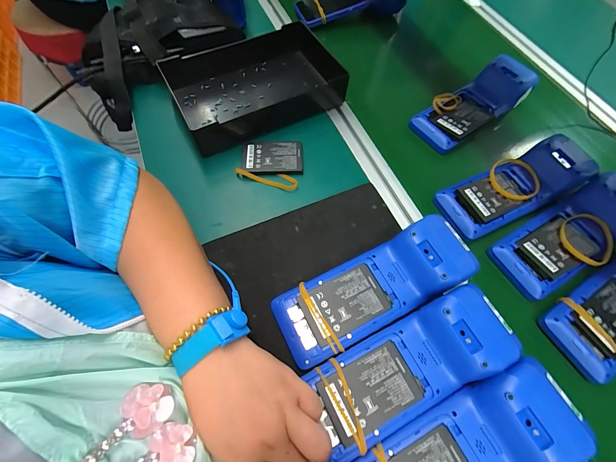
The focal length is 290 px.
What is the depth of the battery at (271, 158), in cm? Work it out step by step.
Endpoints: (241, 158), (303, 157)
Real size: about 9.1 cm
Size in pixels = sqrt((303 - 241)^2 + (158 - 157)^2) = 62 px
Distance from the camera = focal length * real size / size in pixels = 290 * 9.1 / 62 = 42.6 cm
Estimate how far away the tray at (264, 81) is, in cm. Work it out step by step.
Endpoints: (180, 113), (331, 54)
Real size: about 26.2 cm
Size in pixels = sqrt((331 - 180)^2 + (113 - 54)^2) = 162 px
Distance from the camera = focal length * real size / size in pixels = 290 * 26.2 / 162 = 46.9 cm
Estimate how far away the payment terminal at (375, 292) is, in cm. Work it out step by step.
Endpoints: (283, 338), (462, 241)
Real size: about 22.5 cm
Size in pixels = sqrt((462 - 283)^2 + (338 - 241)^2) = 204 px
Distance from the camera = focal length * real size / size in pixels = 290 * 22.5 / 204 = 32.0 cm
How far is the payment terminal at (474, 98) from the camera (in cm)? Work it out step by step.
Endpoints: (423, 140), (527, 67)
Real size: about 21.0 cm
Size in pixels = sqrt((527 - 423)^2 + (140 - 67)^2) = 127 px
Distance from the camera = focal length * real size / size in pixels = 290 * 21.0 / 127 = 48.0 cm
